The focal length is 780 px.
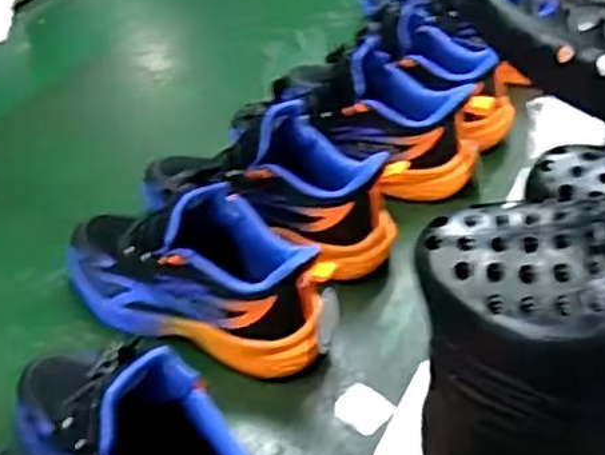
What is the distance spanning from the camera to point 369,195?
670mm

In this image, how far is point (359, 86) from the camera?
0.731 meters

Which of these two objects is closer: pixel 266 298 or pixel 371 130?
pixel 266 298

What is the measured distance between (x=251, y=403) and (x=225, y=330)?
2.49 inches

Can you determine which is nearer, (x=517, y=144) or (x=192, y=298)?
(x=192, y=298)

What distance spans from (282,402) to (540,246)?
305 millimetres

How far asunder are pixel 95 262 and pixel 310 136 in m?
0.221

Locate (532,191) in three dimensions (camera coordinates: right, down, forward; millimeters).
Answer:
(137, -22, 481)

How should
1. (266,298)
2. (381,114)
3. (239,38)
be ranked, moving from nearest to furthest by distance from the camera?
1. (266,298)
2. (381,114)
3. (239,38)

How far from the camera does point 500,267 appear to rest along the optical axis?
389 mm

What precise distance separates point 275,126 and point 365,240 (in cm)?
12.7

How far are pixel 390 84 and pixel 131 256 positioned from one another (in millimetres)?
322

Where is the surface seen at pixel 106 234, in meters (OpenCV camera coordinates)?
(-0.174, 0.006, 0.689)

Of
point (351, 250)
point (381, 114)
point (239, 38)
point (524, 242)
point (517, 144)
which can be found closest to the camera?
point (524, 242)

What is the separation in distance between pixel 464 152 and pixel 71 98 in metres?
0.701

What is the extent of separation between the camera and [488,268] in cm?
39.1

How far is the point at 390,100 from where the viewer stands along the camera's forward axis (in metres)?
0.792

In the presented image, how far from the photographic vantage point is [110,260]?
0.676 meters

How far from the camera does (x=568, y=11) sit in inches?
12.47

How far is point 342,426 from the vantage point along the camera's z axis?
1.973 feet

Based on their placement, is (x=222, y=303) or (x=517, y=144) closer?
(x=222, y=303)

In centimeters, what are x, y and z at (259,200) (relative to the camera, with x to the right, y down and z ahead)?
(-3.7, -2.3, 67.0)

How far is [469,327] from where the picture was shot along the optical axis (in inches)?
16.31
